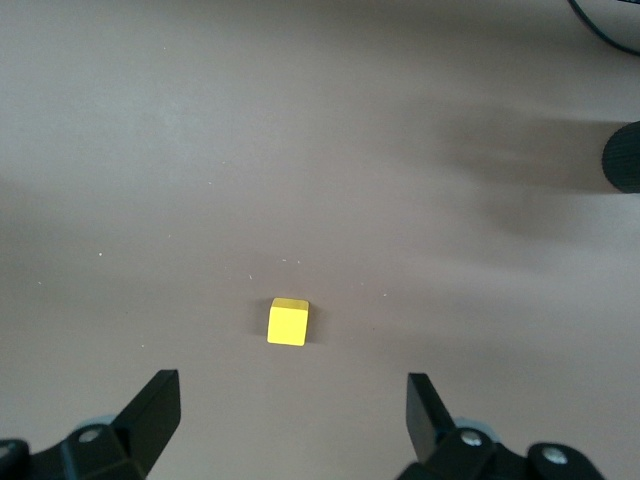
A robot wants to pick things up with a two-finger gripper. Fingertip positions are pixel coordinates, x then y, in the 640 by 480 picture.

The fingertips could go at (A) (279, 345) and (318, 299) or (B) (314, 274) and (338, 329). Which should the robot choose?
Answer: A

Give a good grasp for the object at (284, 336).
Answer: [[264, 316], [315, 322]]

